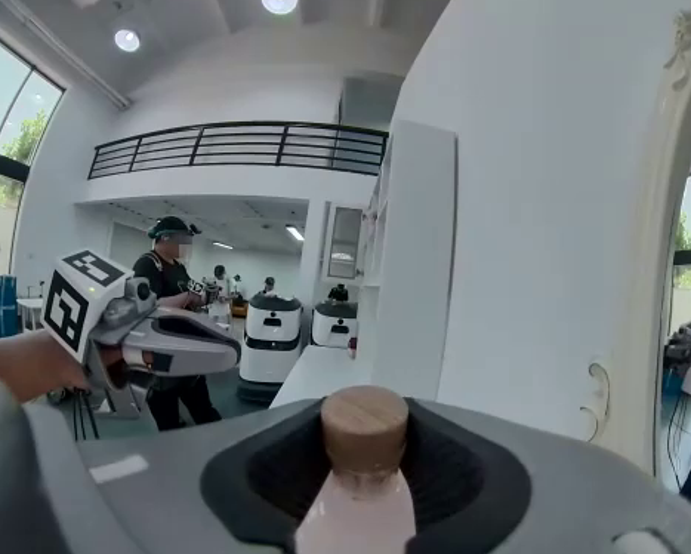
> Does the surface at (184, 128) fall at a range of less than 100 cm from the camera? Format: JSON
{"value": false}
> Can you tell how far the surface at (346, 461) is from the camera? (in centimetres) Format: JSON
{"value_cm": 7.4}
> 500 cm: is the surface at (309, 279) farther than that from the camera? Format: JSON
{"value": false}
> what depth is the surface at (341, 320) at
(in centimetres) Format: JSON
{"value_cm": 202.0}
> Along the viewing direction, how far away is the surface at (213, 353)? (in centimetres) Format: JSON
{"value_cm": 18.0}
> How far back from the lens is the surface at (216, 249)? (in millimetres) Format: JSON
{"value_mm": 5426}
